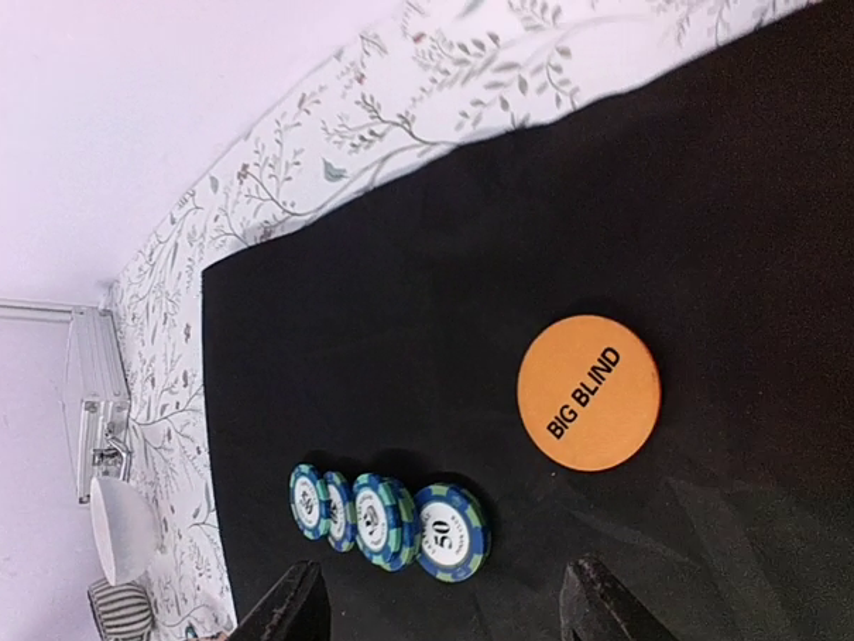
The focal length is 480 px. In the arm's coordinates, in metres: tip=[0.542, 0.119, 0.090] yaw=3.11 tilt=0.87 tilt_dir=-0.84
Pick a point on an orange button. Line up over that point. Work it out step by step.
Orange button: pixel (587, 377)
Where the gripper would land: (575, 518)
Gap right in the picture ≈ 0.008 m
Gap up in the picture ≈ 0.046 m
Picture right, in the arm's axes = (cos(yaw), sin(yaw)) = (cos(3.11), sin(3.11)) = (-1.000, 0.032)
Picture up, in the arm's axes = (-sin(yaw), cos(yaw)) = (-0.032, -1.000)
Move = gap right × picture right + gap up × picture up = 0.008 × (-1.000, 0.032) + 0.046 × (-0.032, -1.000) = (-0.009, -0.046) m
New position = tip + move = (0.542, 0.119) + (-0.009, -0.046) = (0.533, 0.073) m
Distance to move = √((-0.009)² + (-0.046)²) = 0.047 m
Lined up already (within 0.02 m)? 0.047 ≥ 0.02, so no
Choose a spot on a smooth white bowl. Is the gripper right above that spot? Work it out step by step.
Smooth white bowl: pixel (123, 523)
Where the gripper would land: (575, 518)
Gap right in the picture ≈ -0.429 m
Gap up in the picture ≈ -0.079 m
Picture right, in the arm's axes = (cos(yaw), sin(yaw)) = (cos(3.11), sin(3.11)) = (-1.000, 0.032)
Picture up, in the arm's axes = (-sin(yaw), cos(yaw)) = (-0.032, -1.000)
Move = gap right × picture right + gap up × picture up = -0.429 × (-1.000, 0.032) + (-0.079) × (-0.032, -1.000) = (0.432, 0.065) m
New position = tip + move = (0.542, 0.119) + (0.432, 0.065) = (0.974, 0.184) m
Distance to move = √(0.432² + 0.065²) = 0.437 m
Lined up (within 0.02 m)? 0.437 ≥ 0.02, so no
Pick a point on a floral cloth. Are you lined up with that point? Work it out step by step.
Floral cloth: pixel (446, 74)
Where the gripper would land: (575, 518)
Gap right in the picture ≈ -0.045 m
Gap up in the picture ≈ 0.186 m
Picture right, in the arm's axes = (cos(yaw), sin(yaw)) = (cos(3.11), sin(3.11)) = (-1.000, 0.032)
Picture up, in the arm's axes = (-sin(yaw), cos(yaw)) = (-0.032, -1.000)
Move = gap right × picture right + gap up × picture up = -0.045 × (-1.000, 0.032) + 0.186 × (-0.032, -1.000) = (0.039, -0.187) m
New position = tip + move = (0.542, 0.119) + (0.039, -0.187) = (0.581, -0.068) m
Distance to move = √(0.039² + (-0.187)²) = 0.191 m
Lined up (within 0.02 m)? 0.191 ≥ 0.02, so no
